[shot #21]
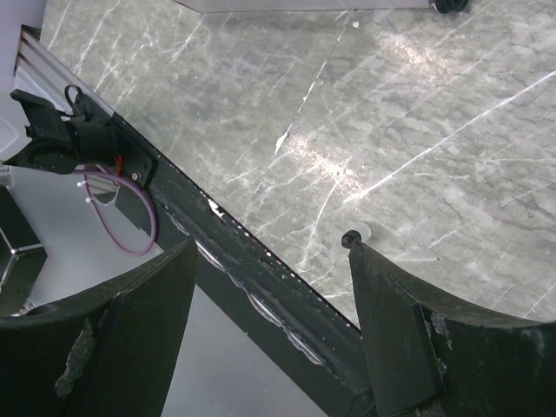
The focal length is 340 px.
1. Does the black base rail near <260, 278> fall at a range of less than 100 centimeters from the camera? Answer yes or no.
Yes.
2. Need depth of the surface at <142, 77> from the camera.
Around 47.9 centimeters.
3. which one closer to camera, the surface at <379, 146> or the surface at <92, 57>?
The surface at <379, 146>.
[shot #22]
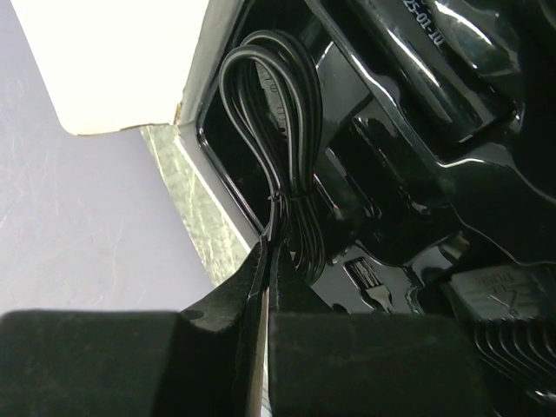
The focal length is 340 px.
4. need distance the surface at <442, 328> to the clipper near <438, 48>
Around 7.9 centimeters.
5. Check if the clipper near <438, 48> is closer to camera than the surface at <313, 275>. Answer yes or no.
Yes.
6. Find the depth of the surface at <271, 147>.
Around 12.8 centimeters.
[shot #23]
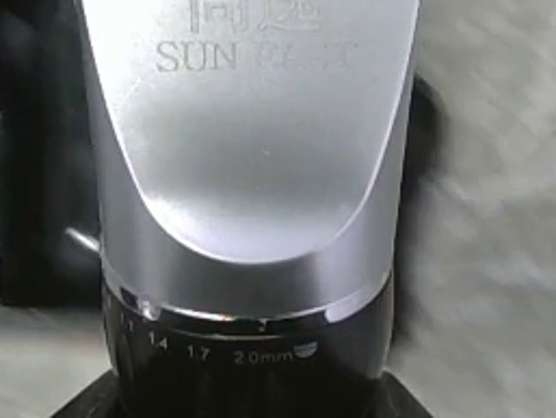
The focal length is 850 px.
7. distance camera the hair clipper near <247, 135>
Around 9.5 centimeters.
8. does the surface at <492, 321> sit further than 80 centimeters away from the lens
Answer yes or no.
No.
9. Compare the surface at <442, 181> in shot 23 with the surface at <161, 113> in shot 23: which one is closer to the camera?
The surface at <161, 113> in shot 23.
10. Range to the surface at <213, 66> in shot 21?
Around 41.6 centimeters.
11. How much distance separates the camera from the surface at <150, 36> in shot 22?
Around 15.9 centimeters.
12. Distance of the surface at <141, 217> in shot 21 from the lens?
Around 51.3 centimeters.
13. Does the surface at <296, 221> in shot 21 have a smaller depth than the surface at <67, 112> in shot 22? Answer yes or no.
No.
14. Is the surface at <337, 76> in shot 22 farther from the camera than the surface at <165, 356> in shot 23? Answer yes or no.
Yes.
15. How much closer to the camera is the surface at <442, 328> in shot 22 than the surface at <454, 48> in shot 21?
25.9 centimeters.
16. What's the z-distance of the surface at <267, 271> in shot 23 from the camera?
Around 9.9 centimeters.
